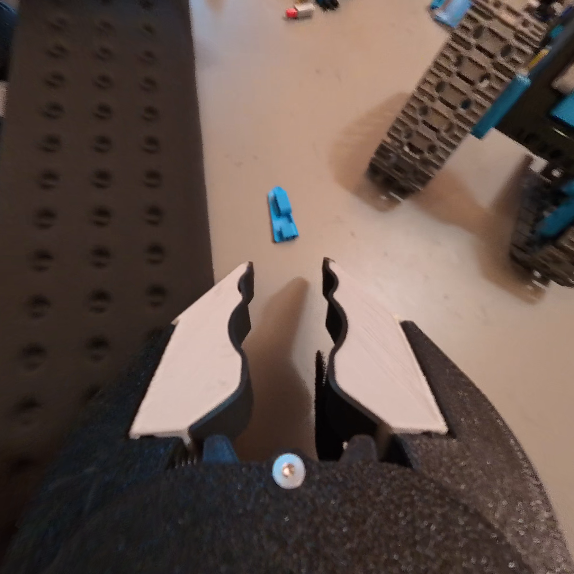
From where this photo was taken, how far away is the spot at <33, 52>? I need it in cm.
16.1 centimeters
I want to know how far the spot at <221, 342> is from the camera. I need it in cm.
8.5 centimeters
i need the depth for the spot at <345, 153>
I need it in cm.
20.1 centimeters
Can you measure the spot at <238, 253> to the spot at <33, 52>? I need it in cm.
15.8 centimeters
I'm wondering how far the spot at <548, 384> is from the spot at <329, 1>. I need it in cm.
33.6 centimeters
Find the depth of the spot at <475, 43>. I need it in cm.
13.7 centimeters
